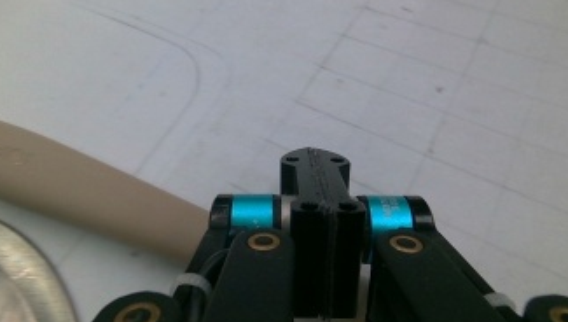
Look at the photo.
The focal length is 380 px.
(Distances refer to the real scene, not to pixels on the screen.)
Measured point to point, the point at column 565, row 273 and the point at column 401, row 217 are 6.0 centimeters apart.
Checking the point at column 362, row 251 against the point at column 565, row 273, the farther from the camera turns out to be the point at column 565, row 273.
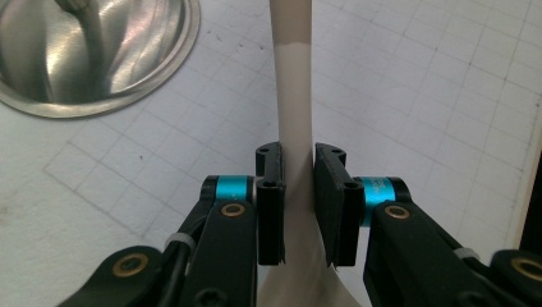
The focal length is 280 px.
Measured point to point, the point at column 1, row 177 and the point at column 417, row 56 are 26.4 centimeters apart.
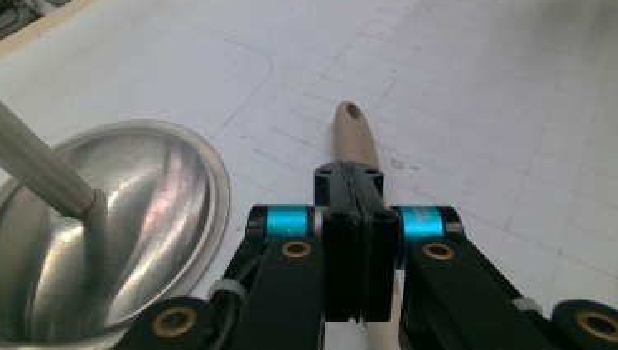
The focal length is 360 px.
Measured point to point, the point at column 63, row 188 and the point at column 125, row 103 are 10.7 centimeters apart.
